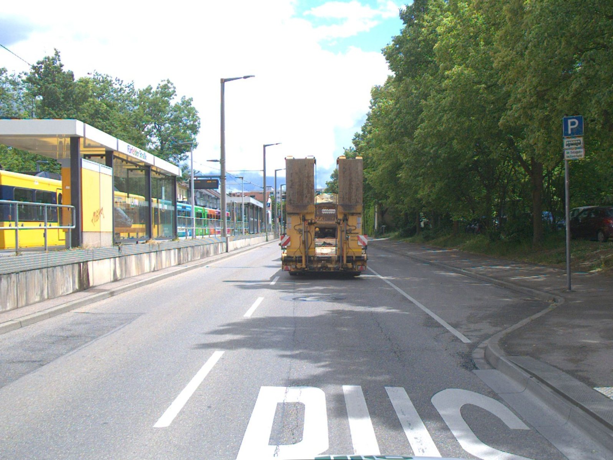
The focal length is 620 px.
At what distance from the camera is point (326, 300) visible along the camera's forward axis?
13545mm

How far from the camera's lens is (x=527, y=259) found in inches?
930

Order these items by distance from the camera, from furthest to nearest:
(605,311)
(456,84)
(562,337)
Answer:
(456,84), (605,311), (562,337)

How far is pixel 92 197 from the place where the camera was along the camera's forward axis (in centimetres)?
1438

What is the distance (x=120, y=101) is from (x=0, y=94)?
10.7 m

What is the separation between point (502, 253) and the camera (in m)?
27.1

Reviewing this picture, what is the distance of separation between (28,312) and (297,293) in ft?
20.5

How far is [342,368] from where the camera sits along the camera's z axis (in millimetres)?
7049

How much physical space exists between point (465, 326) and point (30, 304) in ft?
24.6

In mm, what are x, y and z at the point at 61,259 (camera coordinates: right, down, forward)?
(-4840, 555, 12466)

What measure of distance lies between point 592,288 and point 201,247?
1752 cm

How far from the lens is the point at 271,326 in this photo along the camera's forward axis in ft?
32.4

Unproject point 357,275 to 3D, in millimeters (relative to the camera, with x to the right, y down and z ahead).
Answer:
(1641, 1399, 19854)

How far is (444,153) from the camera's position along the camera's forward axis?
24215 mm

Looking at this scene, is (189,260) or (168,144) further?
(168,144)

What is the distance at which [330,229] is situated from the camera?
2949 centimetres

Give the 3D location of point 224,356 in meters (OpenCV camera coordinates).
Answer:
(-1.01, 1.49, 7.68)

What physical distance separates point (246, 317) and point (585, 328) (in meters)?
5.51

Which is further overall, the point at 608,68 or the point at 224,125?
the point at 224,125

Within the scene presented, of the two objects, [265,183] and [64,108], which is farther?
[265,183]

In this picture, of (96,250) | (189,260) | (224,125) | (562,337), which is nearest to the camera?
(562,337)

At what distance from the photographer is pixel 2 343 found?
8.54m

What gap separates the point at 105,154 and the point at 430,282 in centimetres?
938
